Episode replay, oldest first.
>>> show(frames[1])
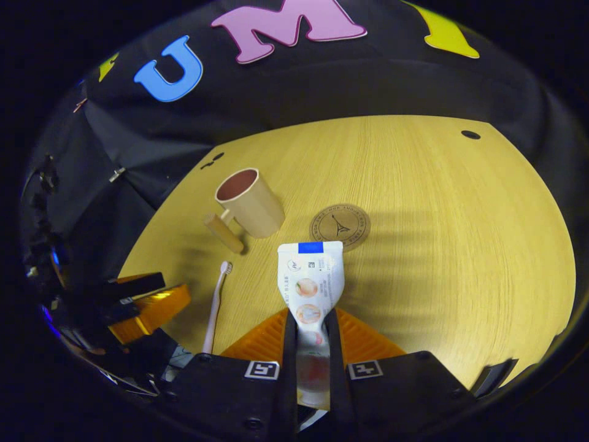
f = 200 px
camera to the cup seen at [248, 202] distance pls The cup seen at [248, 202] sits about 27.5 cm away.
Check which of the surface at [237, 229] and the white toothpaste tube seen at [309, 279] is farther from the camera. That would be the surface at [237, 229].
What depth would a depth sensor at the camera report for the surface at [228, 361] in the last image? Approximately 6.4 cm.
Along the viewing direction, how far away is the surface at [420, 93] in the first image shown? The surface at [420, 93] in the first image shown sits about 35.1 cm away.
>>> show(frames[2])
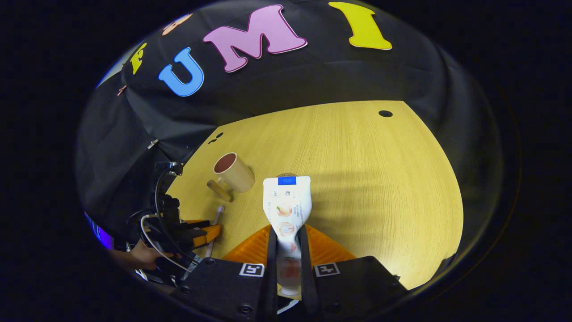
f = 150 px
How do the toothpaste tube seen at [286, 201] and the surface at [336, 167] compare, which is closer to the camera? I'd say the toothpaste tube seen at [286, 201].
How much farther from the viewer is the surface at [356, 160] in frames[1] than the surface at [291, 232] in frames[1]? I'd say 6.5 cm.
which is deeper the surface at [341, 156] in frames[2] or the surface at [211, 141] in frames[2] The surface at [211, 141] in frames[2] sits farther back.
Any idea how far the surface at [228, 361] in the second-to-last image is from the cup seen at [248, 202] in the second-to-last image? Best guess: 23.6 cm.
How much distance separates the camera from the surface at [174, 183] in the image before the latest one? Depth: 87.0 cm.
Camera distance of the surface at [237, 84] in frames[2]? Roughly 53.8 cm.
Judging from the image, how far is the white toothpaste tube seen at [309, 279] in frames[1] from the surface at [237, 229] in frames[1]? It's about 27.8 cm.
